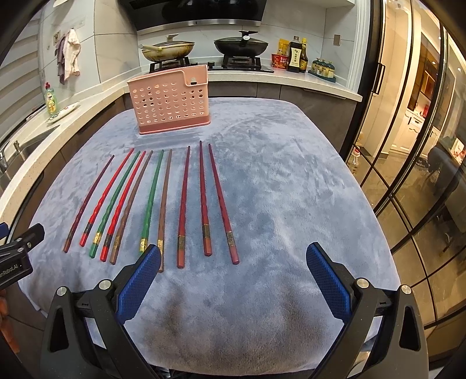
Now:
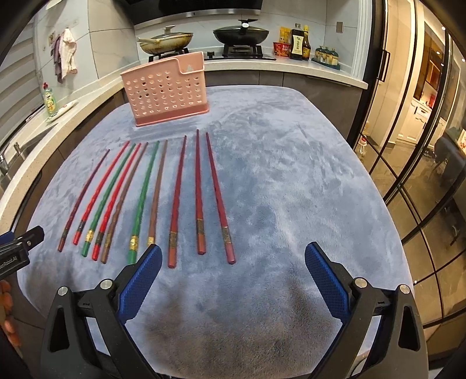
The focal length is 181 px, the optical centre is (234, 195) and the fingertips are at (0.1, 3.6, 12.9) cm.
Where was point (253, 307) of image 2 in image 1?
[256, 302]
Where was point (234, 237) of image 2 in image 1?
[237, 240]
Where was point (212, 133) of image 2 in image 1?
[215, 144]
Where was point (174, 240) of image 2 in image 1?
[182, 243]
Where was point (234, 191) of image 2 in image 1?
[236, 200]
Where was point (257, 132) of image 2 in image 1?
[256, 145]
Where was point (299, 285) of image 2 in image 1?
[295, 283]
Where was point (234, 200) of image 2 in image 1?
[236, 208]
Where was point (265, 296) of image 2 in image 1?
[266, 292]
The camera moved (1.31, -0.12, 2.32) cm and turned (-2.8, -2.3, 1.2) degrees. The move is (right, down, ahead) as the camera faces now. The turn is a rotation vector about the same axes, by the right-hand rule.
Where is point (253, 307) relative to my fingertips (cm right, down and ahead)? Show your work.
In image 1: (256, 302)
Lens distortion: large, but it has little effect on this depth
With the camera's turn undone = (256, 302) rotated by (2.8, 2.3, -1.2) degrees = (265, 290)
Shift in y = 290 - 307 = -17 px
Pixels from centre = 290 - 195 = 95 px
Depth = (focal length * move down - pixels from centre * move ahead) / shift = (181 * (-0.12) - 95 * 2.32) / (-17) = (-21.72 - 220.4) / (-17) = -242.12 / (-17) = 14.2 cm
Right of the camera ~ 1.8 cm
Down from the camera ~ 10.2 cm
From the fingertips = (right, down, depth) - fingertips = (1.8, 10.2, 14.2) - (0.1, 3.6, 12.9) = (1.7, 6.6, 1.3) cm
Is that point where the fingertips would close? no
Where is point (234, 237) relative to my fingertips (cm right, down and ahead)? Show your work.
In image 1: (237, 240)
Lens distortion: small
With the camera's turn undone = (237, 240) rotated by (2.8, 2.3, -1.2) degrees = (245, 231)
Shift in x = 245 - 234 = 11 px
Pixels from centre = 245 - 234 = 11 px
Depth = (focal length * move right - pixels from centre * move ahead) / shift = (181 * 1.31 - 11 * 2.32) / 11 = (237.11 - 25.52) / 11 = 211.59 / 11 = 19.2 cm
Right of the camera = (x - centre x) * depth / focal length = (234 - 234) * 19.2 / 181 = 0.0 cm
Down from the camera = (y - centre y) * depth / focal length = (237 - 195) * 19.2 / 181 = 4.5 cm
From the fingertips = (right, down, depth) - fingertips = (0.0, 4.5, 19.2) - (0.1, 3.6, 12.9) = (-0.1, 0.9, 6.3) cm
Is that point where the fingertips would close? no
